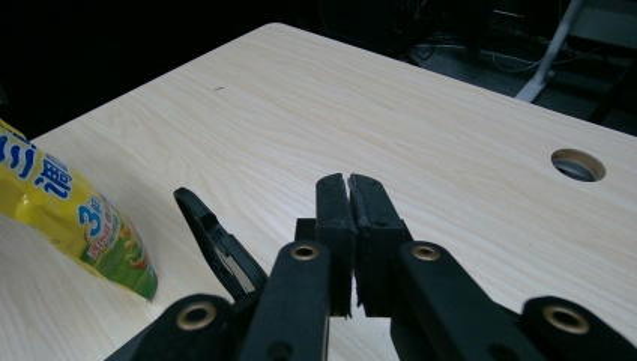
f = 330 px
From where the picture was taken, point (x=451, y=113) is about 0.410 metres away.
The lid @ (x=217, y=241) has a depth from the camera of 0.099 metres.
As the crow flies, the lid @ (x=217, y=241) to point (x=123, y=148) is 0.372 metres.
